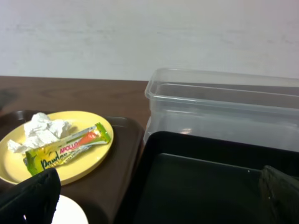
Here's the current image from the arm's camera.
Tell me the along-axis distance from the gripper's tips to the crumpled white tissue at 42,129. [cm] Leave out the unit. 21.4
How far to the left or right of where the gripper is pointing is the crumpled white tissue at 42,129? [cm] left by 18.7
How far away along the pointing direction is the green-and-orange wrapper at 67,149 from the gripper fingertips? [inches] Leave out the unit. 7.8
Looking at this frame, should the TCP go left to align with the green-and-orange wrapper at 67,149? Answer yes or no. Yes.
